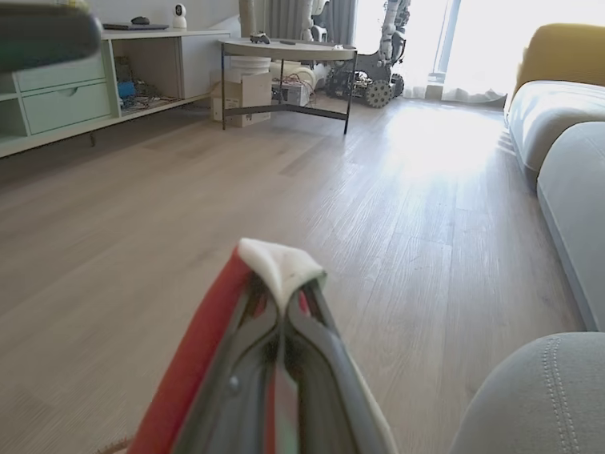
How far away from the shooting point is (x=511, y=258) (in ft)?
4.049

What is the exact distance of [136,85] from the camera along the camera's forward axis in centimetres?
209.9

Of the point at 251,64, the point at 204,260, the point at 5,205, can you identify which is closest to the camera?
the point at 204,260

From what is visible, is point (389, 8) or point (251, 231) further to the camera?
point (389, 8)

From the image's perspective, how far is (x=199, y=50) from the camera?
7.005 feet

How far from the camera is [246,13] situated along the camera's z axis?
272.5cm

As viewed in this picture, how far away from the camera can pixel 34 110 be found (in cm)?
140.4

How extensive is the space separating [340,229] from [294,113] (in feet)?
5.503

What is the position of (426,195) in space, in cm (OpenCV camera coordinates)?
(49.5, -12.5, 162.2)

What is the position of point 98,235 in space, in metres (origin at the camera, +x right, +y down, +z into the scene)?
(-0.631, 0.026, 1.194)

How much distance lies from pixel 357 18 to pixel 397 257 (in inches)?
119.24

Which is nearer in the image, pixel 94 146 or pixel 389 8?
pixel 94 146

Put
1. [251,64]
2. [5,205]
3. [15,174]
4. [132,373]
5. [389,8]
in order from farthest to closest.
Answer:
1. [389,8]
2. [251,64]
3. [15,174]
4. [5,205]
5. [132,373]

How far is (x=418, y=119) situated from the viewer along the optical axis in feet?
9.403

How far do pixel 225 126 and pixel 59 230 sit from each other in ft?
4.279

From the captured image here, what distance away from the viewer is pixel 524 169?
1.722 meters

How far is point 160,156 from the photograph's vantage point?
6.044ft

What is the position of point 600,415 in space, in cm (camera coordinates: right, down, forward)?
(24.0, 15.2, 33.9)

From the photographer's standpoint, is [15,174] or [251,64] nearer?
[15,174]

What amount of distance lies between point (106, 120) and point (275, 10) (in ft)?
7.817

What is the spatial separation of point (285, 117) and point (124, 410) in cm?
226.6

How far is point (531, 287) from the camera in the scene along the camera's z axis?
110.9 centimetres

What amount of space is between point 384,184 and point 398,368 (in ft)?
3.264
